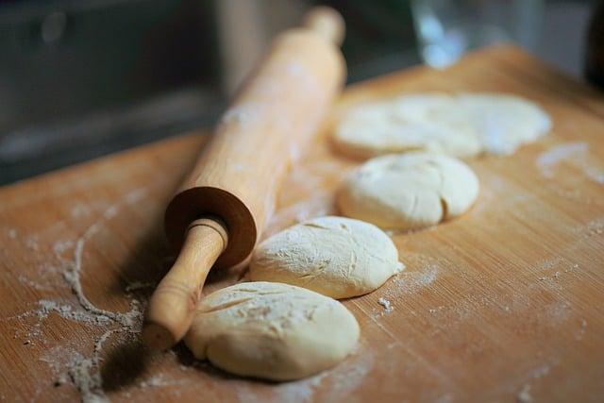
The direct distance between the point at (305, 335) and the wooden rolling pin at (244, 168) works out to 15cm.
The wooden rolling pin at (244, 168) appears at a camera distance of 74cm.
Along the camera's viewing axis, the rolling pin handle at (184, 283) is 65cm out.
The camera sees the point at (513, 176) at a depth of 81cm.
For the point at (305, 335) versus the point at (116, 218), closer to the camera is the point at (305, 335).
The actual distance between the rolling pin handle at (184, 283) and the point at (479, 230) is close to 22cm.
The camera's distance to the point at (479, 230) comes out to 76cm.
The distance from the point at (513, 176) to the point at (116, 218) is 30cm.
